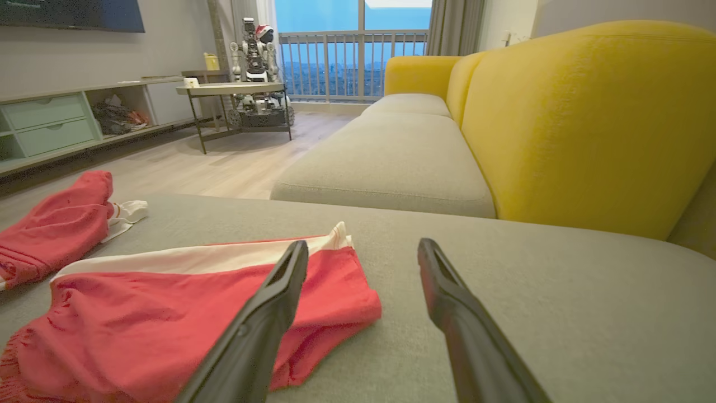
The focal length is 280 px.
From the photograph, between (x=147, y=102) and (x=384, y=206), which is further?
(x=147, y=102)

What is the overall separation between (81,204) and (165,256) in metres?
0.20

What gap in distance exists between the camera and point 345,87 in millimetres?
3590

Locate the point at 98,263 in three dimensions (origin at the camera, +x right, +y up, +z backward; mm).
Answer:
(-249, -60, -257)

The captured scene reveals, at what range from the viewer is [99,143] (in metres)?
1.81

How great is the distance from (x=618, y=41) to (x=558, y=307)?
415 millimetres

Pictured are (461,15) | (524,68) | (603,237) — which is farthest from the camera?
(461,15)

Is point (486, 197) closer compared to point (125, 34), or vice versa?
point (486, 197)

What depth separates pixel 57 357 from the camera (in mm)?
184

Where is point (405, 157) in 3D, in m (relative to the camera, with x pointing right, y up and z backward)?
(0.131, 0.120, -0.776)

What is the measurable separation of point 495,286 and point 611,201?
35.5 cm

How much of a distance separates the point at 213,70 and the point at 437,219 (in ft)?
9.72

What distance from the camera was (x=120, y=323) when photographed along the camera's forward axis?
0.694 ft

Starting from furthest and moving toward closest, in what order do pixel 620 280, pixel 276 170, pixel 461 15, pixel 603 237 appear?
pixel 461 15, pixel 276 170, pixel 603 237, pixel 620 280

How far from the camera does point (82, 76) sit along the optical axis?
1886 mm

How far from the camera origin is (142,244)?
36.3 cm

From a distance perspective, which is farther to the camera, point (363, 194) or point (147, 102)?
point (147, 102)

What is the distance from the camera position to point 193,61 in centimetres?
279.1

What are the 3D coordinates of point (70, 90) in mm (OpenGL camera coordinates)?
(-1746, 671, -1592)

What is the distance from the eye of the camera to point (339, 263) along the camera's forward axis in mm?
284

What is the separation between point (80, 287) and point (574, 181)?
0.68 m

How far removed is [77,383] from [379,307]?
220 millimetres

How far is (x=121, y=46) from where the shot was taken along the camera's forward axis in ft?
6.92
